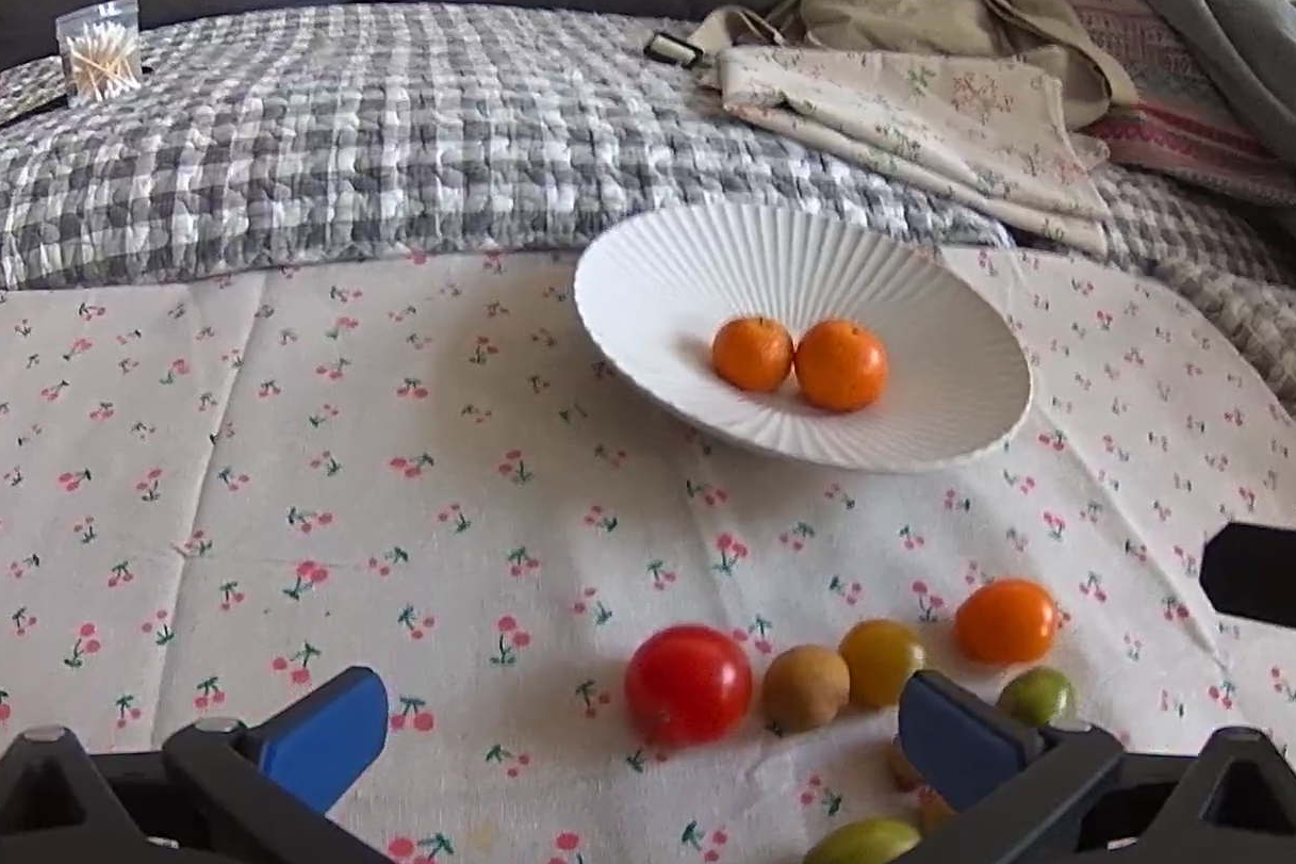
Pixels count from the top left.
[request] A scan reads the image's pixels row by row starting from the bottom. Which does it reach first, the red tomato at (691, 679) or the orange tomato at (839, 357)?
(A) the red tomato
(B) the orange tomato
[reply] A
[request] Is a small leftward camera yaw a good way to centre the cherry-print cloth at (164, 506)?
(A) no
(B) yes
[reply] B
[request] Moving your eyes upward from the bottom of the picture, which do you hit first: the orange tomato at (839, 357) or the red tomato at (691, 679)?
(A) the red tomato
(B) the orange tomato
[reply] A
